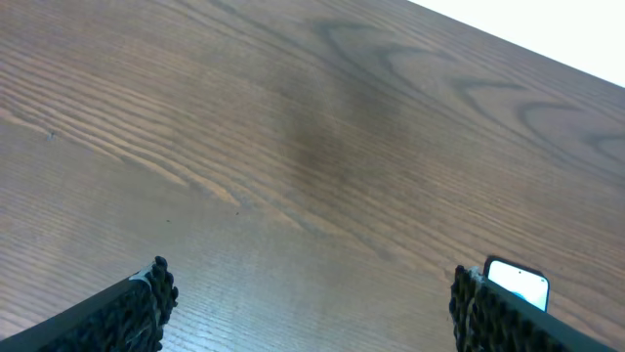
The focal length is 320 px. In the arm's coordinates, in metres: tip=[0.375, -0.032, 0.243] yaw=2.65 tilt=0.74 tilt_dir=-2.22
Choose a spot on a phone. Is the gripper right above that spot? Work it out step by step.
Phone: at (518, 278)
Spot straight below the gripper: (278, 272)
Error right in the picture ≈ 0.268 m
Error up in the picture ≈ -0.004 m
Picture right, in the arm's axes = (cos(yaw), sin(yaw)) = (cos(2.65), sin(2.65)) = (-0.882, 0.472)
Picture up, in the arm's axes = (-sin(yaw), cos(yaw)) = (-0.472, -0.882)
Move = error right × picture right + error up × picture up = 0.268 × (-0.882, 0.472) + (-0.004) × (-0.472, -0.882) = (-0.234, 0.130) m
Goal = tip + move = (0.375, -0.032) + (-0.234, 0.130) = (0.141, 0.098) m
Distance to move = √((-0.234)² + 0.130²) = 0.268 m
Lined up (within 0.02 m)? 0.268 ≥ 0.02, so no
